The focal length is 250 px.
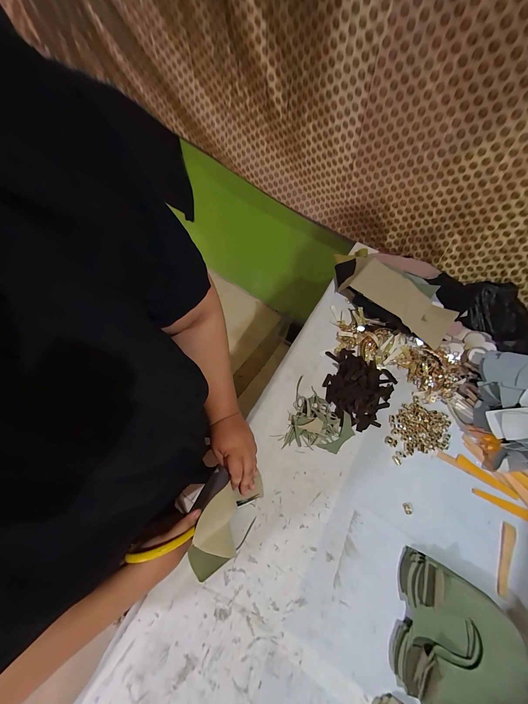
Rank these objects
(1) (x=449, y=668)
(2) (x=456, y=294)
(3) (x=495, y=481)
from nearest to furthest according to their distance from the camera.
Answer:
1. (1) (x=449, y=668)
2. (3) (x=495, y=481)
3. (2) (x=456, y=294)

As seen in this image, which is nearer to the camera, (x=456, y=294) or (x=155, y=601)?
(x=155, y=601)

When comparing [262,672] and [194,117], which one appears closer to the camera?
[262,672]

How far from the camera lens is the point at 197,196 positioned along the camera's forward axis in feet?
3.876

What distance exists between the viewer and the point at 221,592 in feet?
1.339

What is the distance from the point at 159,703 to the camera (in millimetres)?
357

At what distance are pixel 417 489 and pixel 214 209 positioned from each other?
130.5cm

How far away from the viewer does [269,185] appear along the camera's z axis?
860mm

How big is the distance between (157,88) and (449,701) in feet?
5.295

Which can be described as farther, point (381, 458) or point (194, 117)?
point (194, 117)

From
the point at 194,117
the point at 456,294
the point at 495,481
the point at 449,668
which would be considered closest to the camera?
the point at 449,668

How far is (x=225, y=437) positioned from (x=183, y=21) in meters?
1.104

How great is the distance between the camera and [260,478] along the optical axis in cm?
47.2

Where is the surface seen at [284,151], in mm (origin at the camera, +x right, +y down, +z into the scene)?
(63, -618, 760)

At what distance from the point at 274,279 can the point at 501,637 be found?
1.329m

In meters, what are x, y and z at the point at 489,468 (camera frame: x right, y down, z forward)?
(0.450, 0.232, 0.490)

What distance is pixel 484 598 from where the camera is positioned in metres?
0.389

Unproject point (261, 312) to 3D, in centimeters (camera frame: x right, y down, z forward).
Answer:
(-1.5, -24.7, 152.4)

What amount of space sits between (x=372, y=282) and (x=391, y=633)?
2.134ft

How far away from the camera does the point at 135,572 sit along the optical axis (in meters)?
0.324

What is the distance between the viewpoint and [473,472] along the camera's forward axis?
48.8 cm

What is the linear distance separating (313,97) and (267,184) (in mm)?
289

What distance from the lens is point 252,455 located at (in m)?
0.440
